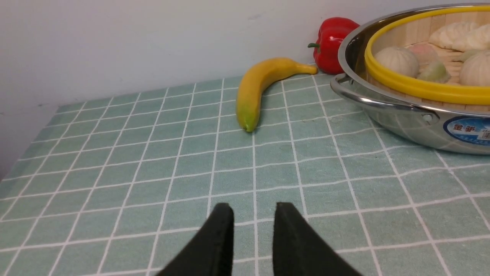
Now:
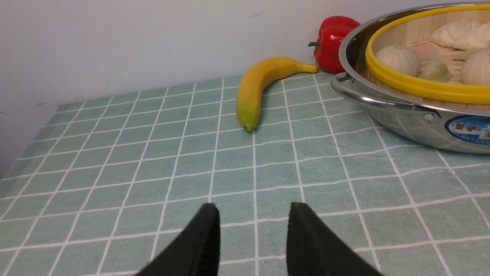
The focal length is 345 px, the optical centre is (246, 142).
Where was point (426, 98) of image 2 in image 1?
[424, 99]
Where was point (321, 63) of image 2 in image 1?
[321, 64]
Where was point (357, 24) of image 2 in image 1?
[356, 26]
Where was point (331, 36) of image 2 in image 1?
[331, 38]
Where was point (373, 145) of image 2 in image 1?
[372, 146]
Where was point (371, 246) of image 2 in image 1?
[371, 245]
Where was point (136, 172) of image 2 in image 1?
[137, 172]
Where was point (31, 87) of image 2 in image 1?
[32, 88]
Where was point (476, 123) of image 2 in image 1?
[474, 124]
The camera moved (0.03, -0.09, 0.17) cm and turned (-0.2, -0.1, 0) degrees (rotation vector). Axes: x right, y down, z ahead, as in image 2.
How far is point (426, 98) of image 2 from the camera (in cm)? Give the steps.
In image 1: (424, 99)
Lens distortion: small
With the camera's turn undone = (424, 99) rotated by (0.2, 0.1, 0) degrees = (425, 98)
Disparity in x = 425 − 426 = -1 px, too small to triangulate
Estimated depth ≈ 32.5 cm
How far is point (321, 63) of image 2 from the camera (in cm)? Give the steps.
In image 1: (321, 64)
Lens distortion: small
With the camera's turn undone = (321, 64) rotated by (0.2, 0.1, 0) degrees = (322, 63)
Disparity in x = 322 − 321 = 1 px, too small to triangulate
Estimated depth ≈ 50.9 cm
